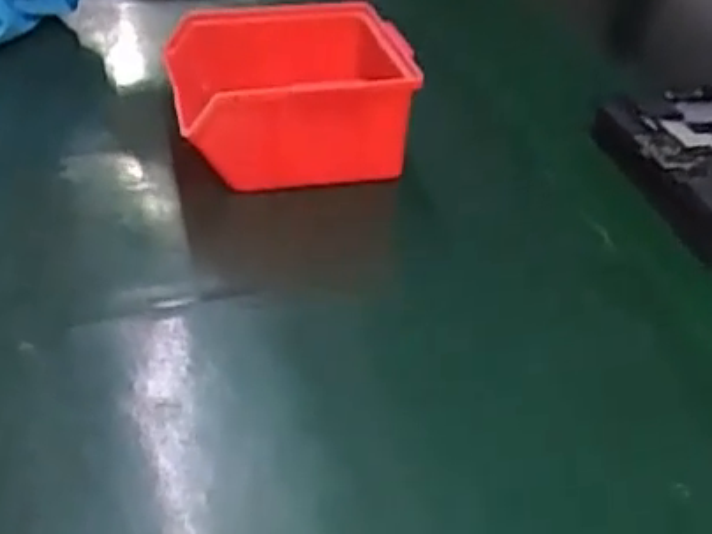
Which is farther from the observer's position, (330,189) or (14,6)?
(14,6)

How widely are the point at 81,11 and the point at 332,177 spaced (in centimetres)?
28.9

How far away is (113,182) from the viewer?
595 millimetres

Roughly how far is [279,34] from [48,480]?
13.01 inches

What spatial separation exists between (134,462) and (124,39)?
419 millimetres

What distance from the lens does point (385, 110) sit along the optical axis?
1.790ft

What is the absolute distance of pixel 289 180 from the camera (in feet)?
1.858

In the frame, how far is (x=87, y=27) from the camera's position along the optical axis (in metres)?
0.736

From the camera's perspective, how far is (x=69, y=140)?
61.2 centimetres

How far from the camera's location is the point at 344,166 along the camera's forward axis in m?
0.566

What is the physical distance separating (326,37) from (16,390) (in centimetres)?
30.9

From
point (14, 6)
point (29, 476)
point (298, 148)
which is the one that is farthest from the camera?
point (14, 6)

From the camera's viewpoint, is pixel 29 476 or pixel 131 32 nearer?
pixel 29 476

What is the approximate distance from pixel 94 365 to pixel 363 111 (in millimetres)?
202

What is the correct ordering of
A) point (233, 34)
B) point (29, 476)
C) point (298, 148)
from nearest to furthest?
1. point (29, 476)
2. point (298, 148)
3. point (233, 34)

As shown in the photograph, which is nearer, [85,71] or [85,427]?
[85,427]

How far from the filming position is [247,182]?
1.853 feet

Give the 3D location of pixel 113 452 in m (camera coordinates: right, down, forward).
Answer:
(-0.096, 0.074, 0.396)

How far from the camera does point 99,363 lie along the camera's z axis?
0.438 m

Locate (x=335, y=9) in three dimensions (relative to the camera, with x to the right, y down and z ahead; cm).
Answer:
(-1.3, -16.4, 63.7)

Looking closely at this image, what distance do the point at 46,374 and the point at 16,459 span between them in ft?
0.172

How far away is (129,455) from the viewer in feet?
1.296

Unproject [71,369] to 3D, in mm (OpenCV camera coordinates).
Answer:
(-126, 46, 440)
